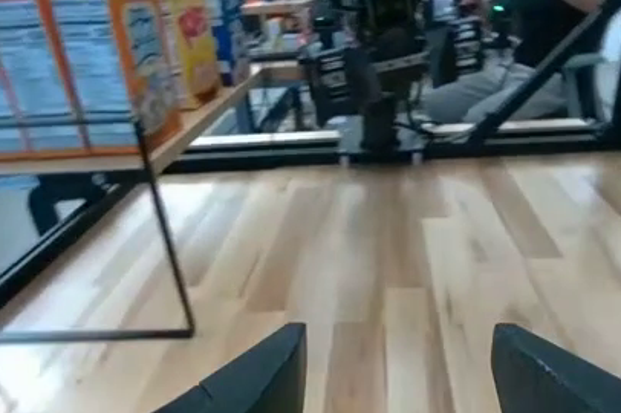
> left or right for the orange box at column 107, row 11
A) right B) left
B) left
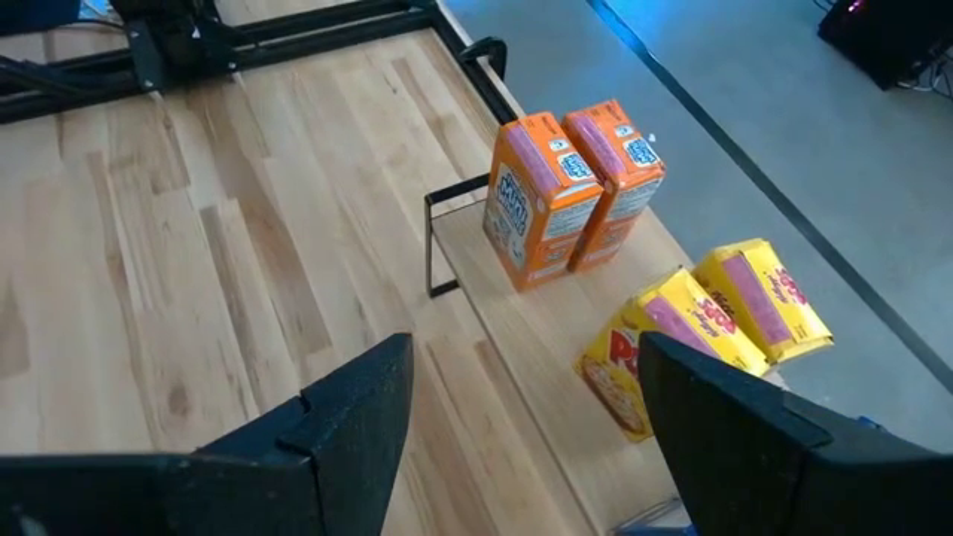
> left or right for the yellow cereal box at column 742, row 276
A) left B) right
B) right
